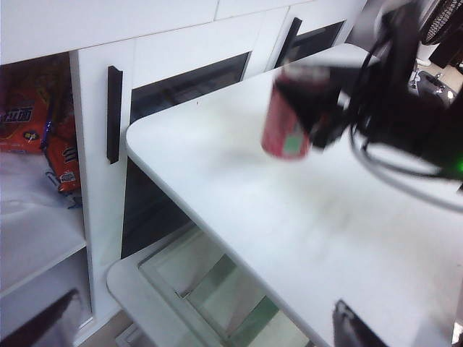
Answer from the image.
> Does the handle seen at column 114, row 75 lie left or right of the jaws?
Left
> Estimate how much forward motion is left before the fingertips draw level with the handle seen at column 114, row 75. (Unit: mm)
312 mm
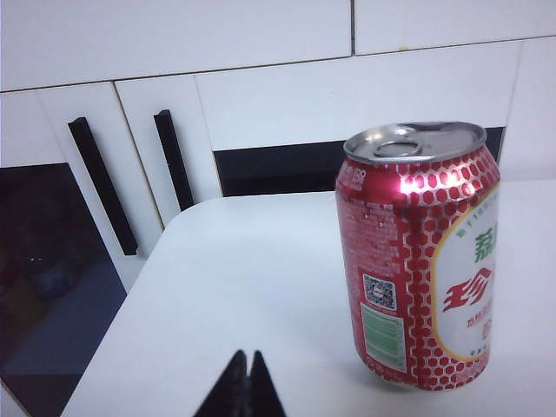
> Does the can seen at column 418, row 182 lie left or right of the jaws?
Right
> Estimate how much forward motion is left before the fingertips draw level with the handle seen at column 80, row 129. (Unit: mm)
267 mm
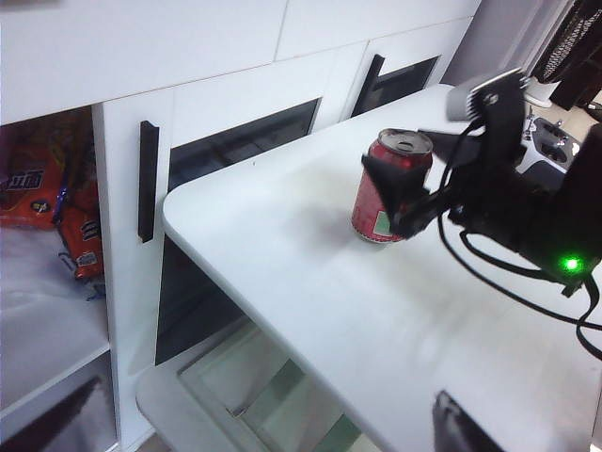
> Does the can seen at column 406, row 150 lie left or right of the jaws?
Right
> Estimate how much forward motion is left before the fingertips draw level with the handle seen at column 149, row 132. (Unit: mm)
308 mm
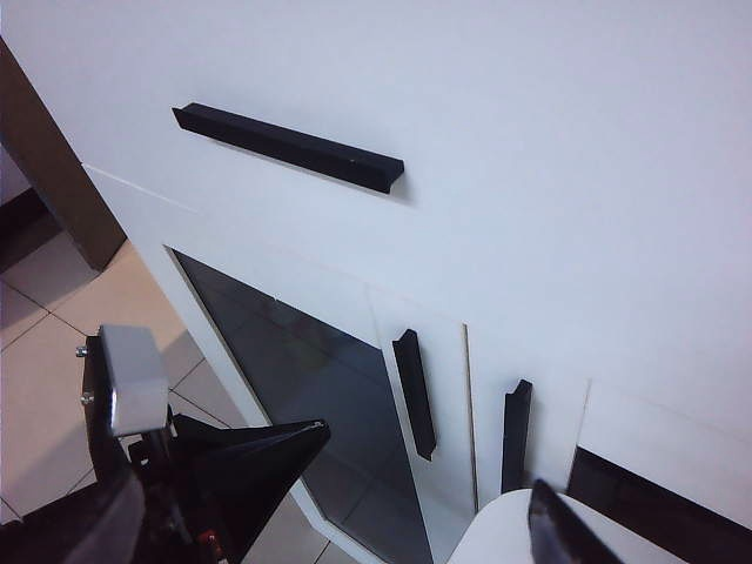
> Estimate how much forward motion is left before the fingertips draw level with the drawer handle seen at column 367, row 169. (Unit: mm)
166 mm
